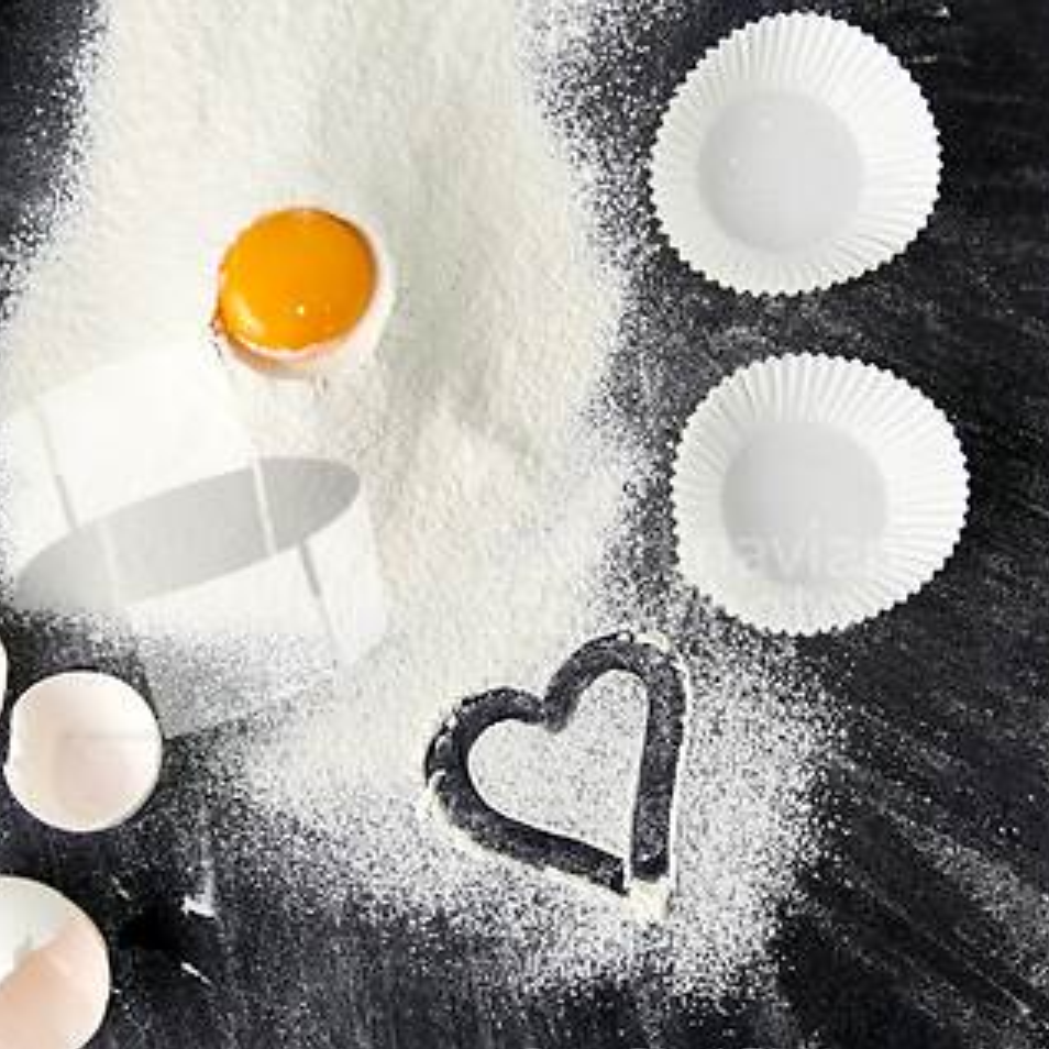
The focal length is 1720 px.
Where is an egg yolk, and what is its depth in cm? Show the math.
Position in the image: (295, 282)
Edges: (222, 324), (364, 242)
Apparent size = sqrt((364 - 222)^2 + (324 - 242)^2) = 164 px
True size: about 4.3 cm
Distance from the camera = focal length * true size / apparent size = 1720 * 4.3 / 164 = 45.1 cm
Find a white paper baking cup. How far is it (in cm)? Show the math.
Position in the image: (816, 493)
Edges: (677, 522), (964, 460)
Apparent size = sqrt((964 - 677)^2 + (522 - 460)^2) = 294 px
True size: about 7.7 cm
Distance from the camera = focal length * true size / apparent size = 1720 * 7.7 / 294 = 45.0 cm
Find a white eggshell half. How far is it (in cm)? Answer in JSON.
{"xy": [14, 968], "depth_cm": 43.5}
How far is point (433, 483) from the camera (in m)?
0.457
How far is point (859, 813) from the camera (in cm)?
46.2
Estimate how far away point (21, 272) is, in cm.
46.8
